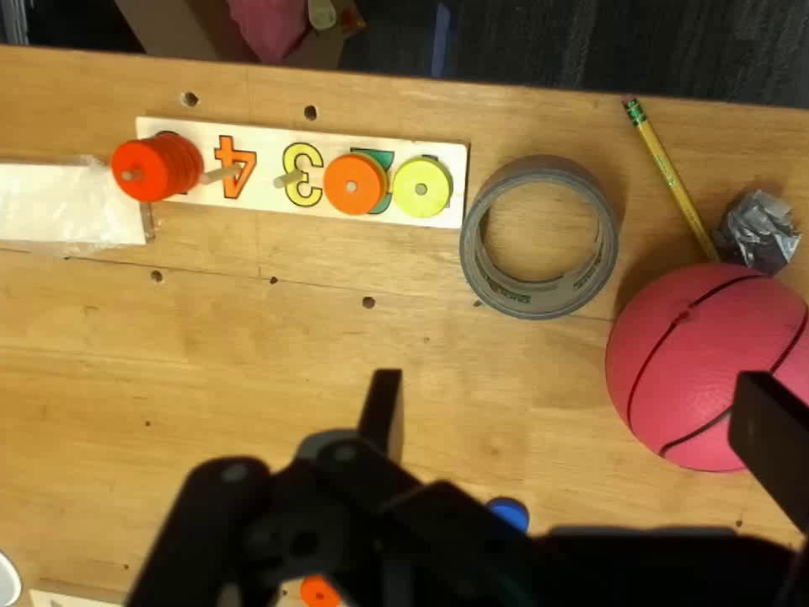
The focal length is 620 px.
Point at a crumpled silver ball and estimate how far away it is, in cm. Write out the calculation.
Position in the image: (759, 233)
Edges: (724, 215), (798, 248)
Size in pixels = sqrt((798 - 724)^2 + (248 - 215)^2) = 81 px
True size: about 4.7 cm
Depth = focal length * true size / size in pixels = 620 * 4.7 / 81 = 36.0 cm
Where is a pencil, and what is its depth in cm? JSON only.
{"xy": [673, 181], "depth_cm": 37.1}
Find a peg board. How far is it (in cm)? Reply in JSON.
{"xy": [294, 177], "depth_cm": 40.1}
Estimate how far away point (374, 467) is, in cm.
11.1
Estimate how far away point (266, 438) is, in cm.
49.5
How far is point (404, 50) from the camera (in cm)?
126.3
